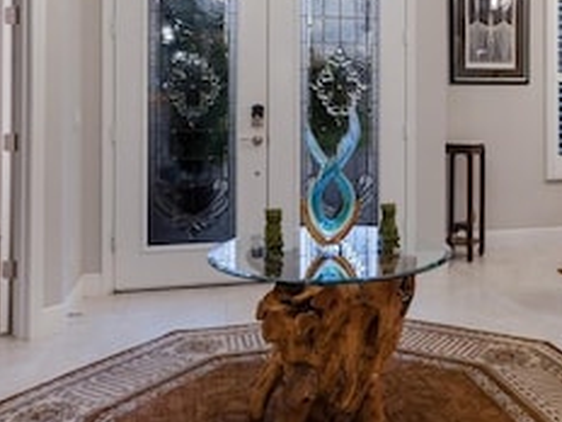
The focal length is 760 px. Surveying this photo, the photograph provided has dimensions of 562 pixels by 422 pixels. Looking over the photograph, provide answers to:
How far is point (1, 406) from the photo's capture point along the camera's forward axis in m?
3.31

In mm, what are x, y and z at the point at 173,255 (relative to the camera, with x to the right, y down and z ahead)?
(-620, 244, 4848)

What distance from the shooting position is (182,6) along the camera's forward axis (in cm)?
465

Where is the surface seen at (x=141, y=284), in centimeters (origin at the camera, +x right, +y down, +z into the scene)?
(-80, 41, 484)

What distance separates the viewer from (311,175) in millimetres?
4860

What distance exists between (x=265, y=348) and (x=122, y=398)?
0.73 meters

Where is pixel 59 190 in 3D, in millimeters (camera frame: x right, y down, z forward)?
(-1103, -132, 4137)

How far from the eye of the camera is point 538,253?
5475 mm

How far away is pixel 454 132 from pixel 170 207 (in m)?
2.25

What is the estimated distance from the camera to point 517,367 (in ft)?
11.1

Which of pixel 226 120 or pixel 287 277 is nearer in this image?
pixel 287 277

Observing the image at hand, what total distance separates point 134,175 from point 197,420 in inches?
79.5

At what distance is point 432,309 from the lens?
13.9ft

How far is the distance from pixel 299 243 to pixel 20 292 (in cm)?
154

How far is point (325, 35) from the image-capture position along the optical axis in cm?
478

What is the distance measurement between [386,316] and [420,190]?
7.88ft

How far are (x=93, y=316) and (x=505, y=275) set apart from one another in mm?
2498

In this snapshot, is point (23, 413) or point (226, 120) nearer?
point (23, 413)

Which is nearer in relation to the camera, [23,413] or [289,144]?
[23,413]

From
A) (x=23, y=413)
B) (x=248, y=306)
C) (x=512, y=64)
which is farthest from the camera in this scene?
(x=512, y=64)

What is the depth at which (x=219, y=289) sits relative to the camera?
486 centimetres

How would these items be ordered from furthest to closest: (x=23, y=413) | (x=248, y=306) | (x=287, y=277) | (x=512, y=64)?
(x=512, y=64) → (x=248, y=306) → (x=23, y=413) → (x=287, y=277)

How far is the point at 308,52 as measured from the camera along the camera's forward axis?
15.6 feet
